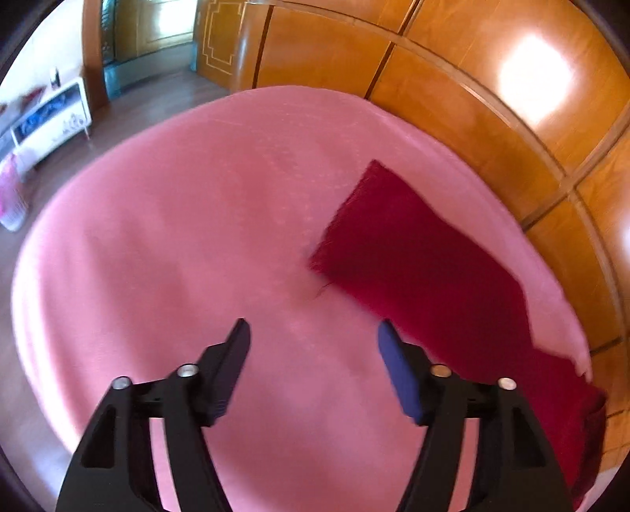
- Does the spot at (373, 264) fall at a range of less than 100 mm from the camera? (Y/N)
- N
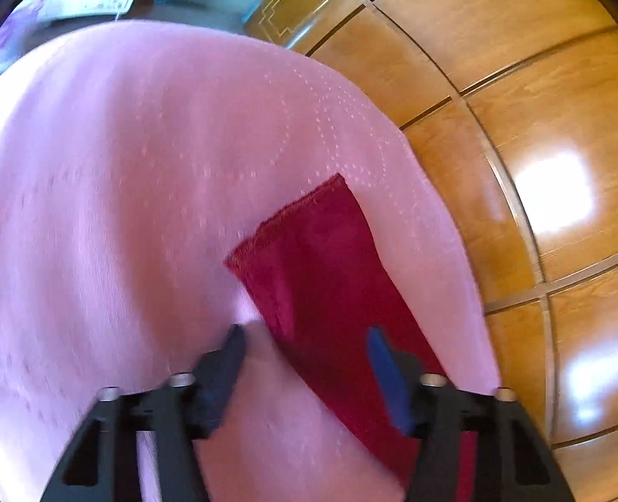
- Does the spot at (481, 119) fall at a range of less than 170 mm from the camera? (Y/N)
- N
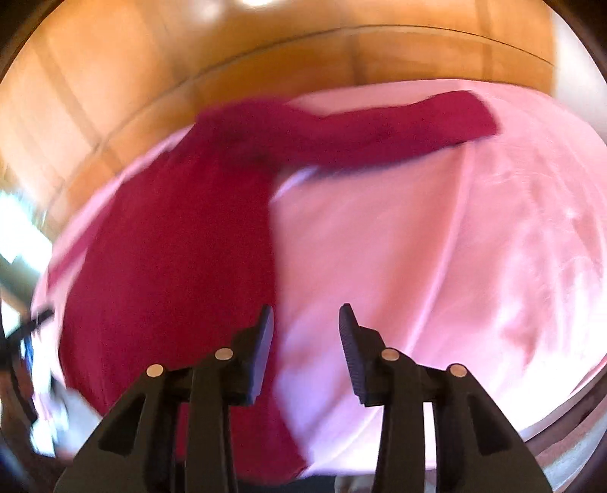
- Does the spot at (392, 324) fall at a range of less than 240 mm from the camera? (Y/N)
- Y
